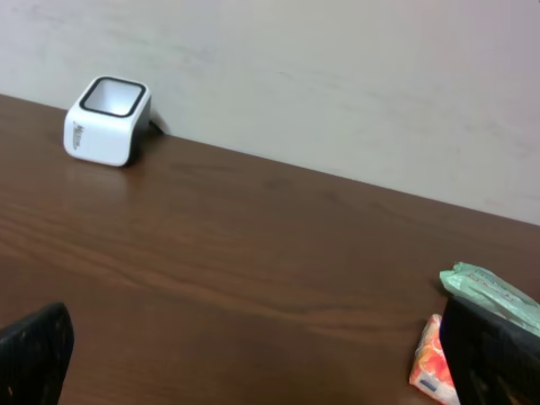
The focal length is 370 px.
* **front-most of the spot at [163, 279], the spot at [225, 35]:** The spot at [163, 279]
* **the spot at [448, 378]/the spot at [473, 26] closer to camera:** The spot at [448, 378]
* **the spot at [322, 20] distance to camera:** 52 centimeters
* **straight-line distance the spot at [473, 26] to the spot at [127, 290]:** 55 centimeters
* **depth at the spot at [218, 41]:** 54 centimeters
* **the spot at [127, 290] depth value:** 31 centimeters
